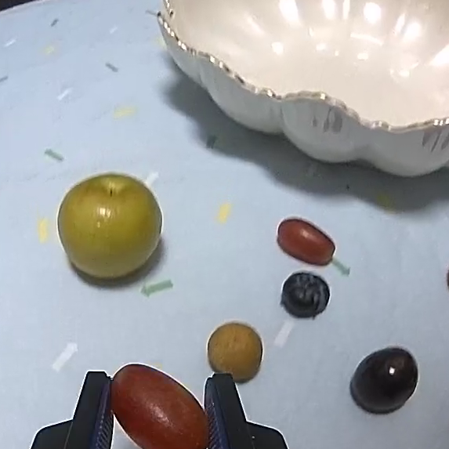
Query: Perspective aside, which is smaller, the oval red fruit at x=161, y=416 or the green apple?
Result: The oval red fruit
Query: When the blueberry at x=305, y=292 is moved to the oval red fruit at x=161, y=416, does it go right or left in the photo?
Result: Left
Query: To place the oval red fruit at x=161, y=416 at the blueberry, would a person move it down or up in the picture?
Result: Up
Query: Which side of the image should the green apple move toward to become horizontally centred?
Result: Right
